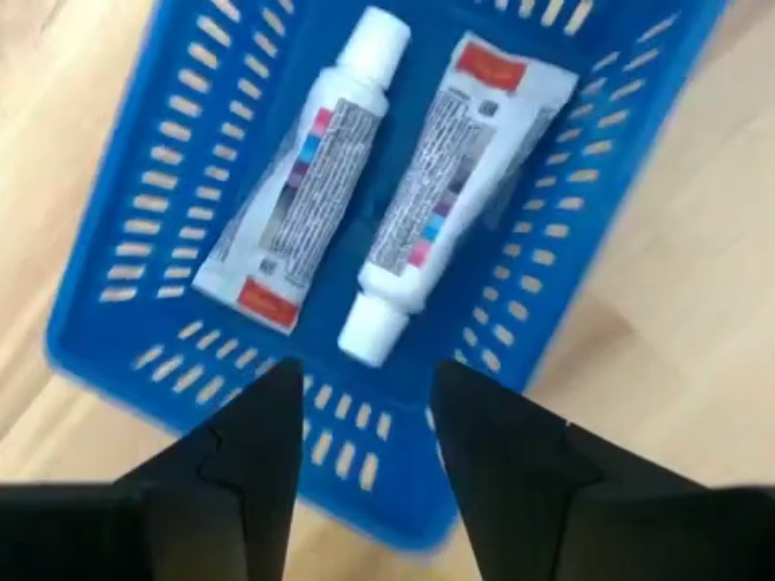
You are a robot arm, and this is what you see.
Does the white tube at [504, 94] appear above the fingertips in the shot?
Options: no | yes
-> yes
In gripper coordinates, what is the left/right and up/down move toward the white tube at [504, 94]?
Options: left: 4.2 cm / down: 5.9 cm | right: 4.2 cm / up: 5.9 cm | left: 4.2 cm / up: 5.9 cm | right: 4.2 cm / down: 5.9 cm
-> right: 4.2 cm / up: 5.9 cm
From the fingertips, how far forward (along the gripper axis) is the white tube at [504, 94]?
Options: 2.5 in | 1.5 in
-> 2.5 in
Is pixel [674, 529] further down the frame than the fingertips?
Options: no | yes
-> yes
